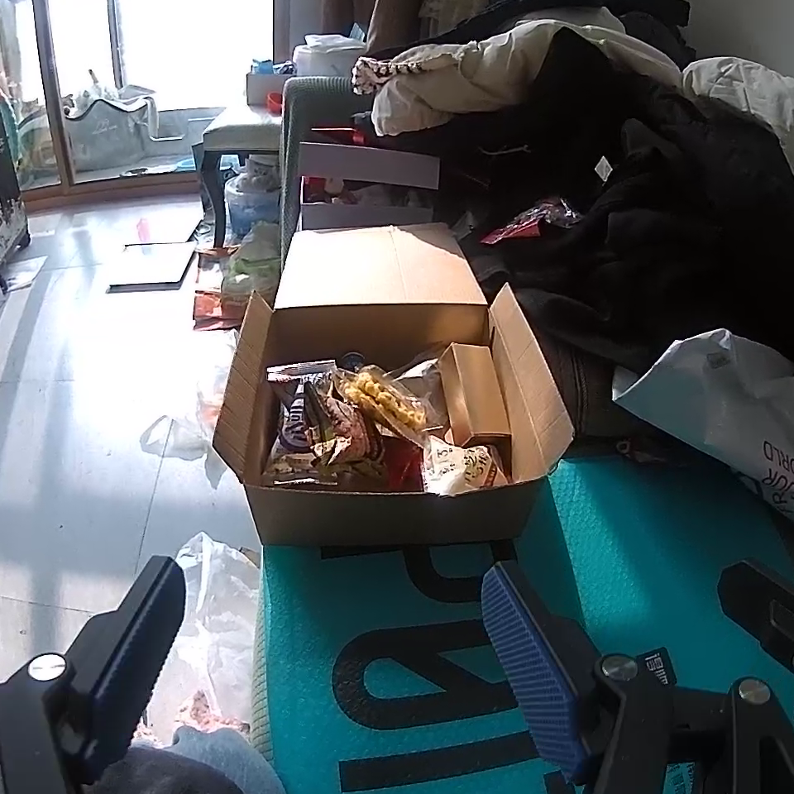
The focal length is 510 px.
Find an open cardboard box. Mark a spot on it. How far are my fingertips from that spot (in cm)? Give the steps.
Where the fingertips would meet: pixel (328, 564), depth ≈ 13.1 cm
Open cardboard box: pixel (398, 510), depth ≈ 37.5 cm
Forward = object depth - fingertip depth = 37.5 - 13.1 = 24.4 cm
Right of the fingertips ≈ 5.2 cm
Down from the fingertips ≈ 2.4 cm
Straight-line distance = √(forward² + right² + down²) = √(24.4² + 5.2² + 2.4²) = 25.1 cm
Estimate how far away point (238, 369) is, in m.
0.42
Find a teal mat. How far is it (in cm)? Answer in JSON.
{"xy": [414, 659], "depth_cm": 35.8}
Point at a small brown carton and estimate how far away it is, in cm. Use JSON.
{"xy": [476, 390], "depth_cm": 46.6}
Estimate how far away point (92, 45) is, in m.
2.04
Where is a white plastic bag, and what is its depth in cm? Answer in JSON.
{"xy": [762, 411], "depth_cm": 39.4}
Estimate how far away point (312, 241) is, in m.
0.67
